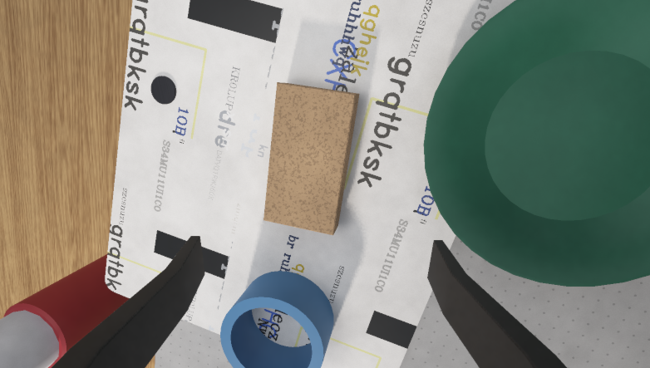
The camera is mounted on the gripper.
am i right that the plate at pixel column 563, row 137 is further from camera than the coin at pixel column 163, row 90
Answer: No.
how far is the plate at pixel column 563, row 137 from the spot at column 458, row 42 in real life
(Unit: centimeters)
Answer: I'd say 10.5cm.
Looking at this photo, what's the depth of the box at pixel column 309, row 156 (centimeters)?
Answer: It's 29.4cm away.
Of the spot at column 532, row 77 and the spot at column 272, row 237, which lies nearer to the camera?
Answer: The spot at column 532, row 77, by the look of it.
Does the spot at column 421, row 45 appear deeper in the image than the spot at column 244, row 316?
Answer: No.
